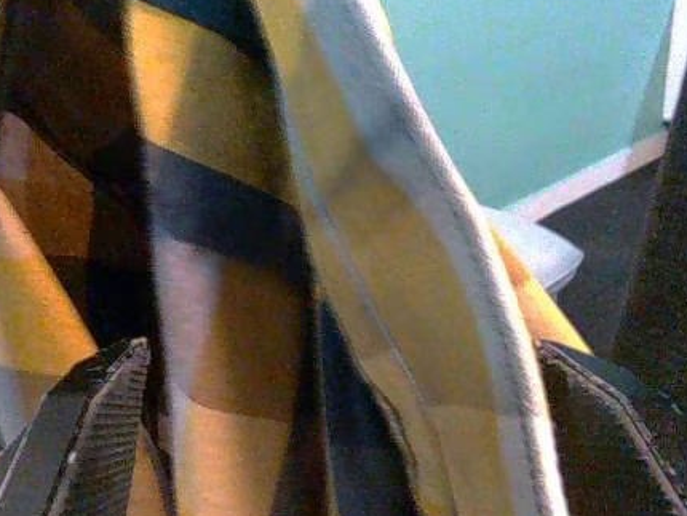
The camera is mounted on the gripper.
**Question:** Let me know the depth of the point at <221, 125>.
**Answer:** 11.3 centimeters

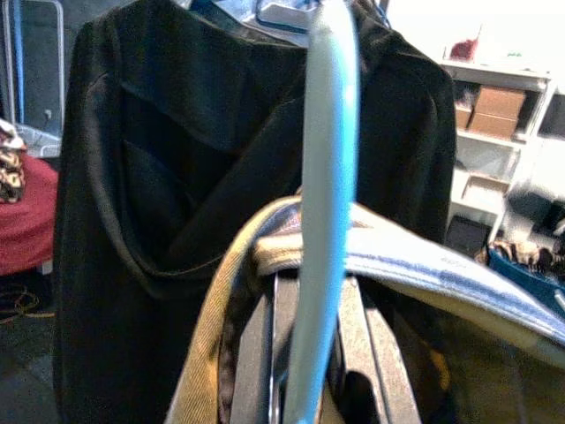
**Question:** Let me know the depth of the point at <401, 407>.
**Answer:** 5.9 centimeters

